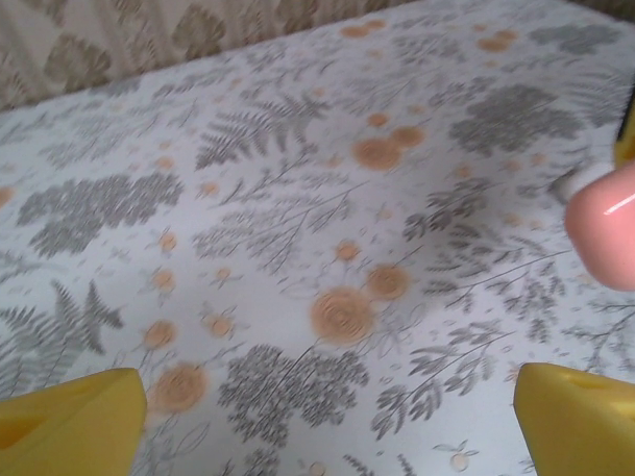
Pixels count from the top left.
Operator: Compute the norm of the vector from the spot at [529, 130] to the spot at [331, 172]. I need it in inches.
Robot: Around 8.2 in.
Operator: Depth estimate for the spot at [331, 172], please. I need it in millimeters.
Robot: Around 359 mm.
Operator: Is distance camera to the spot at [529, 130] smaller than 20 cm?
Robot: nope
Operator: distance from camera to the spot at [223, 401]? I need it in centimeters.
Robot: About 23.1 cm from the camera.
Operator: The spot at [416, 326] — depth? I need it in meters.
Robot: Estimated at 0.260 m.
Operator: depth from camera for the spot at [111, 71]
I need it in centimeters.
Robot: 46.7 cm or so.
